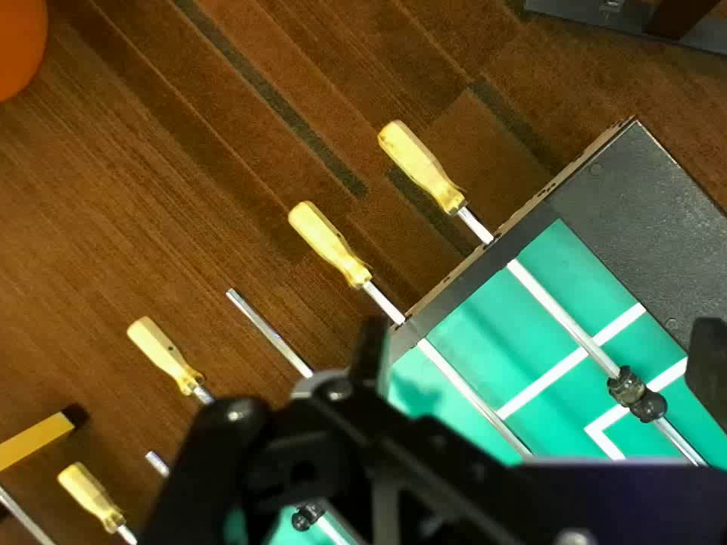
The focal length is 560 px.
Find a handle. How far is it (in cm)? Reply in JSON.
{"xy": [310, 222], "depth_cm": 64.9}
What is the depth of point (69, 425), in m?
1.689
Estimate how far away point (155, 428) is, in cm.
170.0
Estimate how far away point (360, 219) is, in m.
1.415
